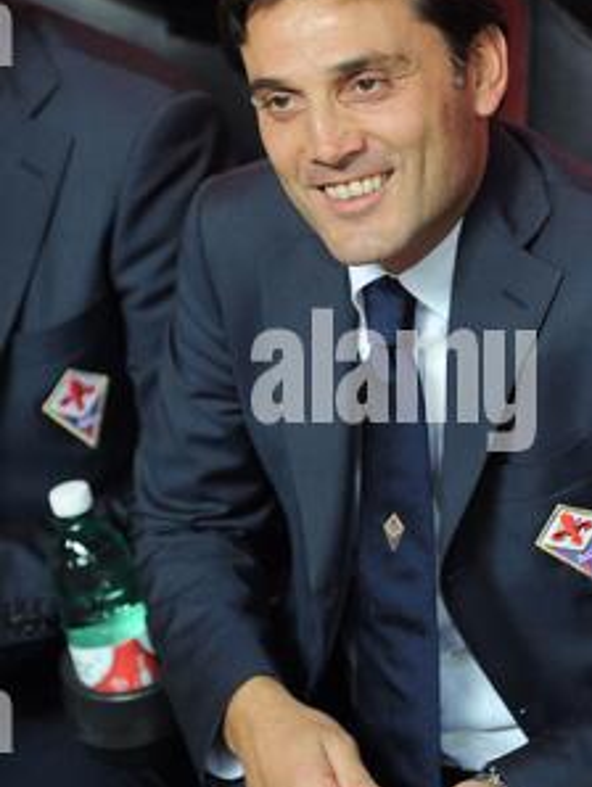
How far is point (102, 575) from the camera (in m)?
2.25
